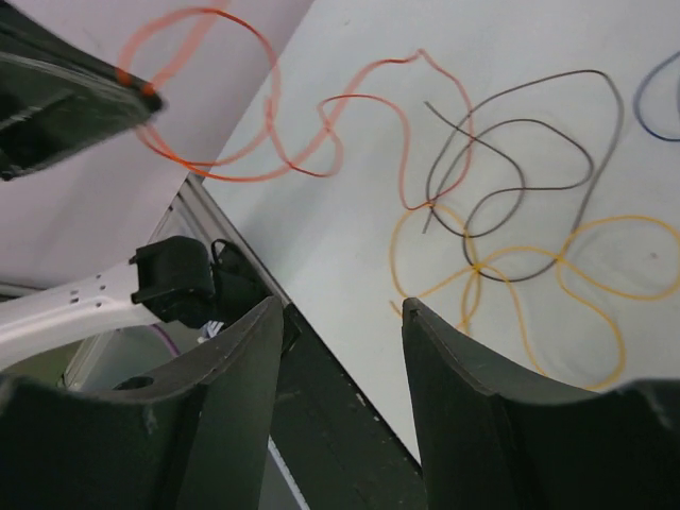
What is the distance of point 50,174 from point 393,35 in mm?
528

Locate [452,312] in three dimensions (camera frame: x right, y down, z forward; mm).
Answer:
(97, 50, 375)

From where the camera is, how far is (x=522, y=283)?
13.54 inches

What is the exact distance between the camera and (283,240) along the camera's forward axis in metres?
0.541

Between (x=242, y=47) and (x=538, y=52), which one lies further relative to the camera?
(x=242, y=47)

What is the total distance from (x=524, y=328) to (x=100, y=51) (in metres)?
0.643

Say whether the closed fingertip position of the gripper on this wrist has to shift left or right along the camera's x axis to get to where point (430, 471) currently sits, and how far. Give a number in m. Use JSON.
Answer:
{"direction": "right", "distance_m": 0.022}

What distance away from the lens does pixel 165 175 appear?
71.0 cm

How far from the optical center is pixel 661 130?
1.007 ft

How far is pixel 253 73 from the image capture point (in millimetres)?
710

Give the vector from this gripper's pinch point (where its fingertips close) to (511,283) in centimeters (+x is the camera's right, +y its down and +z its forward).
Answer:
(14.2, 0.5, 19.9)

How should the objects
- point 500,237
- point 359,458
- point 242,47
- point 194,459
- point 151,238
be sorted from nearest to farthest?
point 194,459 < point 500,237 < point 359,458 < point 242,47 < point 151,238

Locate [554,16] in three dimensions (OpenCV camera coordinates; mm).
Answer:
(195, -225, 382)

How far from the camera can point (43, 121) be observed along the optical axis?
200 millimetres

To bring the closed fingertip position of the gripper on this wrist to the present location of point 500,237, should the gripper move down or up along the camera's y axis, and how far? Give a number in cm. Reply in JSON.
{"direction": "up", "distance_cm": 3.5}

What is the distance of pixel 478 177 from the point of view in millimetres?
392

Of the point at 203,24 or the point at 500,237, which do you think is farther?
the point at 203,24

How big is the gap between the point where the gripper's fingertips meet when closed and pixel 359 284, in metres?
0.300

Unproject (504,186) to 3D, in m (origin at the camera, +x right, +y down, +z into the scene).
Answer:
(0.144, -0.064, 0.373)

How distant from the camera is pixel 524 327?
0.334 metres

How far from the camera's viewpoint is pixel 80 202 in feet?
2.148

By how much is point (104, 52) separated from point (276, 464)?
0.591m

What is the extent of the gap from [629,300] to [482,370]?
0.908 ft

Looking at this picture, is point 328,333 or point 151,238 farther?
point 151,238

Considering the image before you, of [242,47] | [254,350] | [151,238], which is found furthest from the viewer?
[151,238]

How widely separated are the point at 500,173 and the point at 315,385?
286 mm

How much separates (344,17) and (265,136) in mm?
201
